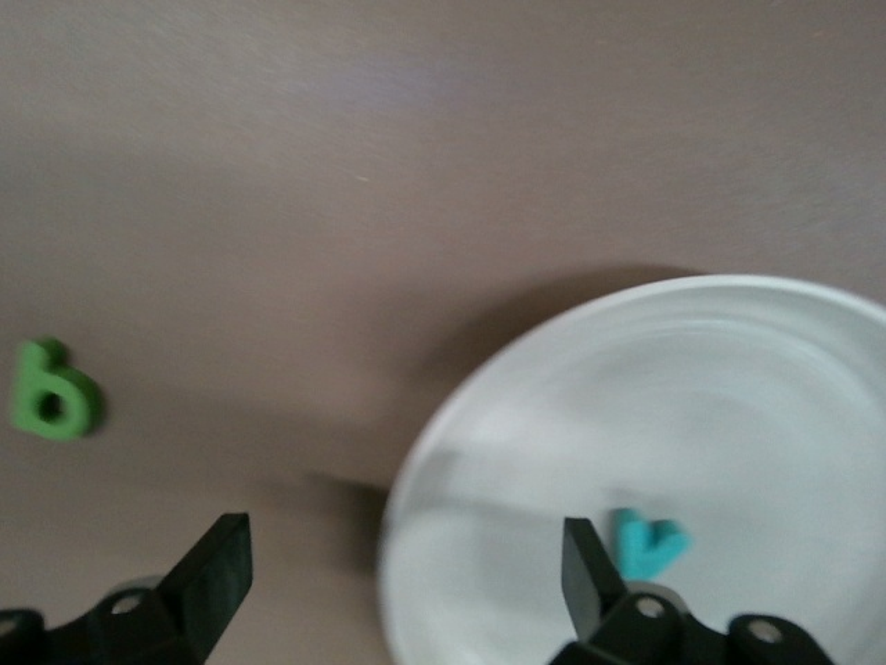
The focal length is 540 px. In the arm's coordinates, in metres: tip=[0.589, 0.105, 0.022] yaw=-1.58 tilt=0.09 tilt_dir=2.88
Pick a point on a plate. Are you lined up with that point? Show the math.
Plate: at (715, 402)
Going straight down, the gripper lands at: (412, 521)
Offset right in the picture ≈ 0.099 m
Offset up in the picture ≈ 0.034 m
Picture right, in the arm's axes = (cos(yaw), sin(yaw)) = (cos(-1.58), sin(-1.58)) = (-0.009, -1.000)
Picture up, in the arm's axes = (-sin(yaw), cos(yaw)) = (1.000, -0.009)
Move = offset right × picture right + offset up × picture up = 0.099 × (-0.009, -1.000) + 0.034 × (1.000, -0.009) = (0.033, -0.099) m
Target = tip + move = (0.589, 0.105) + (0.033, -0.099) = (0.622, 0.006) m
Length of the move = √(0.033² + (-0.099)²) = 0.104 m
Lined up (within 0.02 m)? 0.104 ≥ 0.02, so no
